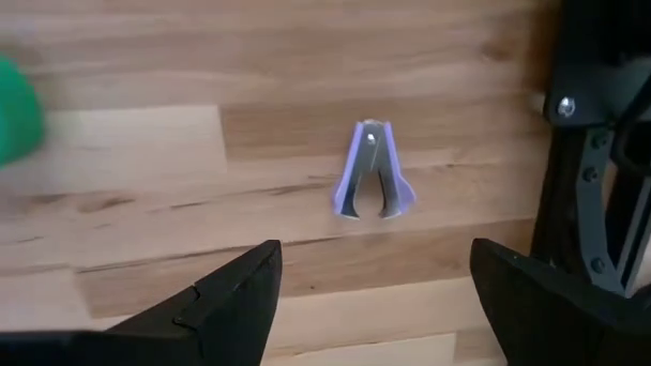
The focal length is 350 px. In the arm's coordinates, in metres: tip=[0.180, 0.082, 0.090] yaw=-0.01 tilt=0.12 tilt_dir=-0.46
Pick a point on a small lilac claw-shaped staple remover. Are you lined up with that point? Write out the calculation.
Small lilac claw-shaped staple remover: pixel (372, 156)
Going straight down, the gripper lands at: (349, 156)
Error right in the picture ≈ 0.013 m
Error up in the picture ≈ -0.001 m
Picture right, in the arm's axes = (cos(yaw), sin(yaw)) = (cos(-0.01), sin(-0.01)) = (1.000, -0.010)
Picture up, in the arm's axes = (-sin(yaw), cos(yaw)) = (0.010, 1.000)
Move = error right · picture right + error up · picture up = 0.013 · (1.000, -0.010) + (-0.001) · (0.010, 1.000) = (0.013, -0.001) m
Goal = tip + move = (0.180, 0.082) + (0.013, -0.001) = (0.193, 0.081) m
Length of the move = √(0.013² + (-0.001)²) = 0.013 m
Lined up (within 0.02 m)? 0.013 < 0.02, so yes
